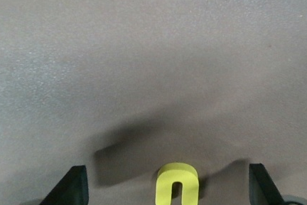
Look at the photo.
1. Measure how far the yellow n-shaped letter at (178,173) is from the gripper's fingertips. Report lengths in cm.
1.8 centimeters
